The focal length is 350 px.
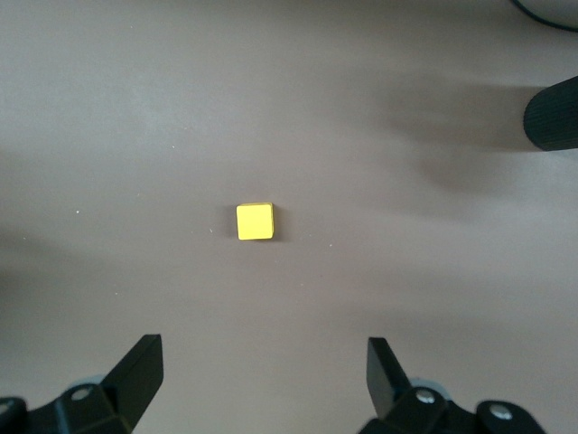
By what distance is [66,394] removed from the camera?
0.105 meters

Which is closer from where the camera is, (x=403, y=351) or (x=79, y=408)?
(x=79, y=408)

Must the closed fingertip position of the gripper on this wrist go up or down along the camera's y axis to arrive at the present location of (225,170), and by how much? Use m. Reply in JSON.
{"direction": "up", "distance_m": 0.135}

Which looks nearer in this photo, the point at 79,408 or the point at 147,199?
the point at 79,408

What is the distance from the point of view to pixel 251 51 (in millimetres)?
526

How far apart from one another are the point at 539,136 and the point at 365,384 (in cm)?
46.6

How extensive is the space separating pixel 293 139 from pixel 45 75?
40.0 centimetres

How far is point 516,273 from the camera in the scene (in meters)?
0.552

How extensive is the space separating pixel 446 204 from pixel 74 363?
2.209 feet

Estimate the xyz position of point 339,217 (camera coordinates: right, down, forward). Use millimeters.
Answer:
(75, -2, 551)

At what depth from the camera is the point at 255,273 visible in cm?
56.5

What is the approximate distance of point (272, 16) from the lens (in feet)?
1.703

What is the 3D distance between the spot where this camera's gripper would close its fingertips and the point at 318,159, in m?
0.410

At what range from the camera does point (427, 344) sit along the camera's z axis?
57.0cm

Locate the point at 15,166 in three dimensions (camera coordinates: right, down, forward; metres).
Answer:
(-0.444, -0.083, 0.557)

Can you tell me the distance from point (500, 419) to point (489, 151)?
528 millimetres

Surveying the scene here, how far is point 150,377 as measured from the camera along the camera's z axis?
13.8 cm

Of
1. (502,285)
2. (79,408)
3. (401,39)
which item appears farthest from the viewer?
(502,285)

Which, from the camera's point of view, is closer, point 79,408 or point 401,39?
point 79,408

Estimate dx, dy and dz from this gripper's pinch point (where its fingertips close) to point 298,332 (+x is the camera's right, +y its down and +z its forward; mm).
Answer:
(23, 127, 411)

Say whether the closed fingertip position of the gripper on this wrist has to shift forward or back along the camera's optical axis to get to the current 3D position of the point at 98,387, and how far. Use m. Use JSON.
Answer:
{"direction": "back", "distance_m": 0.055}

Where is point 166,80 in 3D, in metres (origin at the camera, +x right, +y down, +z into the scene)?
(-0.192, -0.211, 0.534)

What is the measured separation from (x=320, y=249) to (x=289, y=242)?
0.164 feet

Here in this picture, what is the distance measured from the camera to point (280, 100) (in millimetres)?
533

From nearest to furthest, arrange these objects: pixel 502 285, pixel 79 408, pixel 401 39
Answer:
1. pixel 79 408
2. pixel 401 39
3. pixel 502 285

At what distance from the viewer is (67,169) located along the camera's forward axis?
1.820 ft

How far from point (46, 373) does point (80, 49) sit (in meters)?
0.542
